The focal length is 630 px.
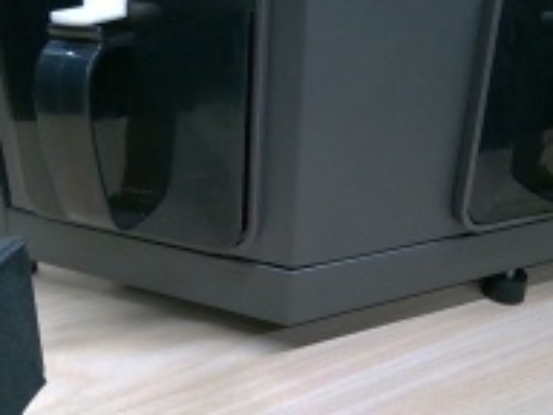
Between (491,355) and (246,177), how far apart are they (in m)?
0.108

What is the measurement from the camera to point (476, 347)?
0.221 meters

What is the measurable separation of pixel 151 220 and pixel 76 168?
0.127 feet

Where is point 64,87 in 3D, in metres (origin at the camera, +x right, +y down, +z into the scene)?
(-0.055, -0.031, 0.163)

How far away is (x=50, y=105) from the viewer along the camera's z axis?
166mm

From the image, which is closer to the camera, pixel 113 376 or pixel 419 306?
pixel 113 376

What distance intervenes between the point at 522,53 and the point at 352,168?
6.6 cm

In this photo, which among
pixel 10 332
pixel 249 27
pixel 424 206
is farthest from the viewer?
pixel 424 206

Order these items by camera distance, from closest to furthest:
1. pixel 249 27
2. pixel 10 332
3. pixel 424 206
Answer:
1. pixel 10 332
2. pixel 249 27
3. pixel 424 206

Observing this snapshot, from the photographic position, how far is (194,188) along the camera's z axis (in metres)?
0.193

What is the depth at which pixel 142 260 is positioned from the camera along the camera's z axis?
217mm

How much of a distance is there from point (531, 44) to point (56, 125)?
0.478 feet

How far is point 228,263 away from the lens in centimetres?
20.4

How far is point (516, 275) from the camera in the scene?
0.250 meters

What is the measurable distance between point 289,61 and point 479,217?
95 mm

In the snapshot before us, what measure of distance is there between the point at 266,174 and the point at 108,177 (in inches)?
1.80

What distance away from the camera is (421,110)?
19.5 centimetres

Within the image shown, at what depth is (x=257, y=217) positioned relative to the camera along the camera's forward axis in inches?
7.52

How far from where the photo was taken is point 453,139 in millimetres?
206

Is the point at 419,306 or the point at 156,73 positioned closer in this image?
the point at 156,73

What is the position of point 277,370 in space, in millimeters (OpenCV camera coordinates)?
(1, 54, 205)

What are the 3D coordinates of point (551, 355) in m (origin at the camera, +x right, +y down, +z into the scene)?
(0.097, 0.052, 0.218)

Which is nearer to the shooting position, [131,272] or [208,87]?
[208,87]
